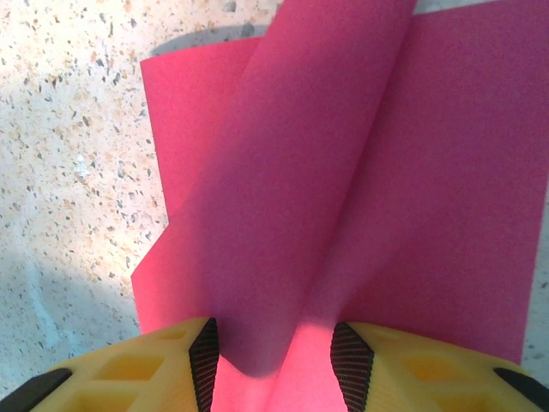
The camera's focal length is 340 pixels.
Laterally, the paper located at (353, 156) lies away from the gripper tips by 16 mm right.
